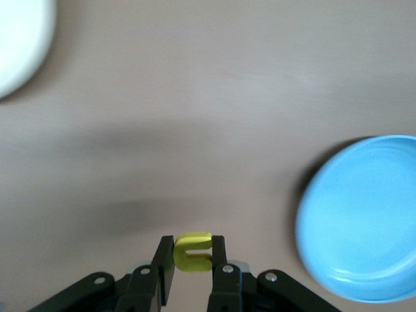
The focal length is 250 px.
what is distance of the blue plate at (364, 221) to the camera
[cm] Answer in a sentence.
Relative to the camera, the blue plate at (364, 221) sits at a depth of 29.8 centimeters.
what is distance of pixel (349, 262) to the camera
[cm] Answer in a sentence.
Relative to the camera, pixel (349, 262) sits at a depth of 30.4 centimeters.
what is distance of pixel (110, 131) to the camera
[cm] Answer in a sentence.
Relative to the camera, pixel (110, 131) sits at a depth of 27.1 centimeters.
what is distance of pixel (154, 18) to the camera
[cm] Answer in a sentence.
Relative to the camera, pixel (154, 18) sits at a depth of 25.6 centimeters.
